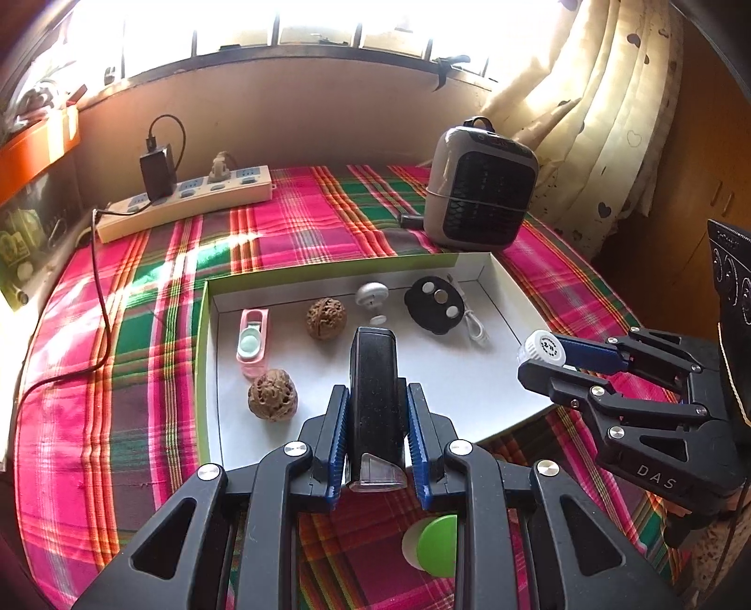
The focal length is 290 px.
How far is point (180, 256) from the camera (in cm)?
24.2
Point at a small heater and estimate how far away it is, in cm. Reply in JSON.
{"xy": [481, 188], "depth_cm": 25.0}
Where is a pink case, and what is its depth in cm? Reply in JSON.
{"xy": [254, 340], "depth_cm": 16.6}
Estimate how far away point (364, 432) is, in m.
0.096
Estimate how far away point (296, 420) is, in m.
0.161
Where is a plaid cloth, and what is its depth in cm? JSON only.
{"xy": [301, 221], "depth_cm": 30.3}
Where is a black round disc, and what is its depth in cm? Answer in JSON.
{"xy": [434, 305], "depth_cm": 21.7}
